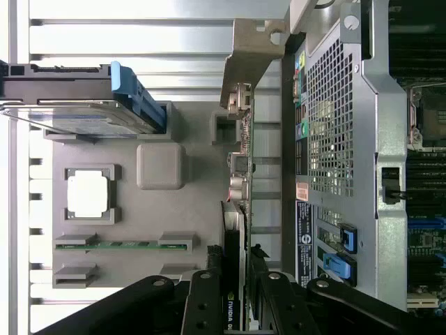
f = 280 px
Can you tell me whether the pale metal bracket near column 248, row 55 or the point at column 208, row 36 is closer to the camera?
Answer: the pale metal bracket near column 248, row 55
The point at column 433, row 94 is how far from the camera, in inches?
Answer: 8.9 in
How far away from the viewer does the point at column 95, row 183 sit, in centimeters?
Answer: 22.4 cm
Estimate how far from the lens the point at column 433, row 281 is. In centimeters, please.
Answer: 22.5 cm
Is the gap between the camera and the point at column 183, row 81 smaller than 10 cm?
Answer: no
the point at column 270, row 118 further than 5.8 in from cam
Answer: yes
